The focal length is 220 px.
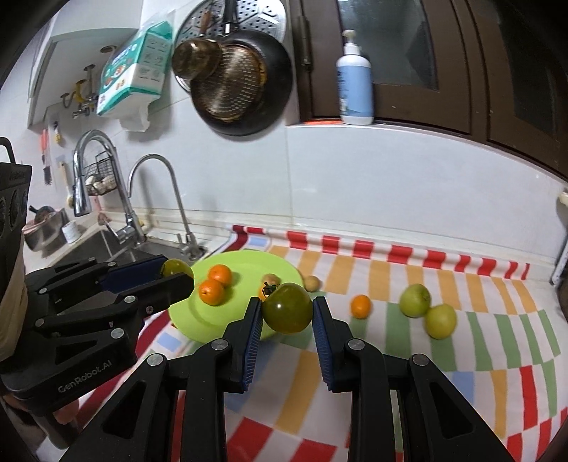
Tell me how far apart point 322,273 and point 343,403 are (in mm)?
236

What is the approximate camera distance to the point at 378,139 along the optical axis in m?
0.318

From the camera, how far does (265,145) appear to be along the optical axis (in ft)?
1.306

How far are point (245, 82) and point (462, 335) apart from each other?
53.8 centimetres

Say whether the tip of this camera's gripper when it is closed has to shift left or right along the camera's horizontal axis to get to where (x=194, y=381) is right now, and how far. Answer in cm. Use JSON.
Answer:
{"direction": "left", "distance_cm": 3.2}

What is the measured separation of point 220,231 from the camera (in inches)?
21.27

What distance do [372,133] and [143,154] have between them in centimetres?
63.2

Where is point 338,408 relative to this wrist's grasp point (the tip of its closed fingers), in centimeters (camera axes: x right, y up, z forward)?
(5.4, -14.2, 5.5)

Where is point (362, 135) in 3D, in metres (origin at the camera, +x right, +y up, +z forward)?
(0.129, 0.186, 0.325)

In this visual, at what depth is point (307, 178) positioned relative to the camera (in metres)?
0.406

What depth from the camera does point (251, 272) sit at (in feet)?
1.304

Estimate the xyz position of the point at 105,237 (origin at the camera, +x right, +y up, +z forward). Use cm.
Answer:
(-76.4, 3.1, 68.3)

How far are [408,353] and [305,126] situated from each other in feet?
1.305

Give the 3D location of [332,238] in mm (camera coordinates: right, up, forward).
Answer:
(89, 12, 421)

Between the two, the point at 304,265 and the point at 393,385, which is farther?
the point at 304,265

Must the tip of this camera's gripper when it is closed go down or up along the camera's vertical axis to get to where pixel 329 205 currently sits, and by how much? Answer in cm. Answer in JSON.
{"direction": "up", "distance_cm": 11.3}

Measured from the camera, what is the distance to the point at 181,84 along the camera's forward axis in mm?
364

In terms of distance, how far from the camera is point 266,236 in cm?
48.3

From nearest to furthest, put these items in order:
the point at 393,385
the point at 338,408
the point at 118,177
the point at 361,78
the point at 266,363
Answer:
1. the point at 393,385
2. the point at 338,408
3. the point at 266,363
4. the point at 361,78
5. the point at 118,177

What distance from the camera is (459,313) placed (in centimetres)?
26.3

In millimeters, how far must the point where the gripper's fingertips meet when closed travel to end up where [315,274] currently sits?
267

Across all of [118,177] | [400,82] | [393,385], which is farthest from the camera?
[118,177]

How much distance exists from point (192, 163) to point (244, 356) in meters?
0.522

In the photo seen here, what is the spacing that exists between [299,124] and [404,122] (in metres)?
0.209

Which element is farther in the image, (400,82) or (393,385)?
(400,82)

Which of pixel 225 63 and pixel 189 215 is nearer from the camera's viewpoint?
pixel 225 63

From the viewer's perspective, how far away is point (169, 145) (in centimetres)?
47.9
